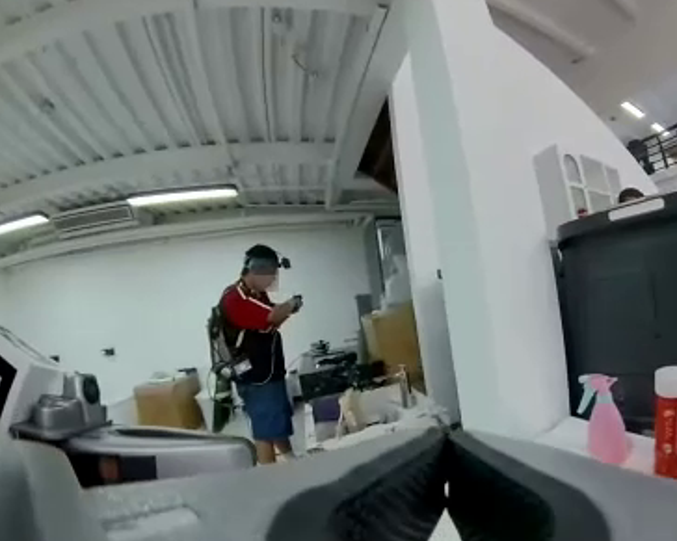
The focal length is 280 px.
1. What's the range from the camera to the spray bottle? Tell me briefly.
The spray bottle appears at a camera distance of 0.33 m.
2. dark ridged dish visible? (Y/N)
N
